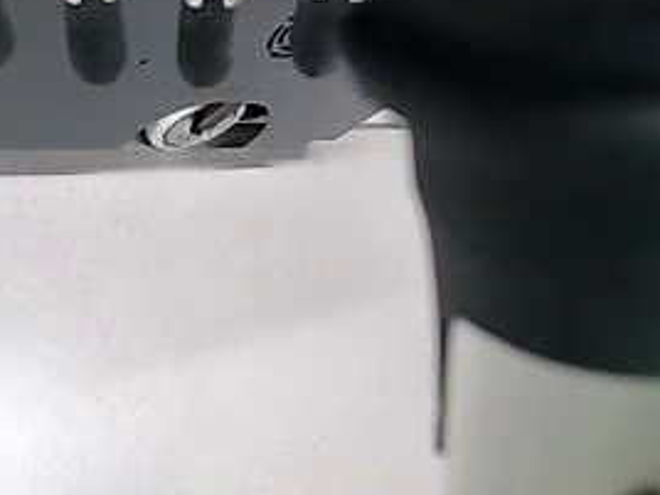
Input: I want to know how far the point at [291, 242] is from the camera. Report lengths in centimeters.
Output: approx. 88.9 centimeters
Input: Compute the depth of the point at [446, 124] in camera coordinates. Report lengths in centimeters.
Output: approx. 6.8 centimeters
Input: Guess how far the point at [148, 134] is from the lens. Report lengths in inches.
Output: approx. 31.9 inches
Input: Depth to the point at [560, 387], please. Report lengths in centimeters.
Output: approx. 7.1 centimeters
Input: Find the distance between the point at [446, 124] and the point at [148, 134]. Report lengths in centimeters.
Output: approx. 77.6 centimeters
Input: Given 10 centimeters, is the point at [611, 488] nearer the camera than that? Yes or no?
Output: yes
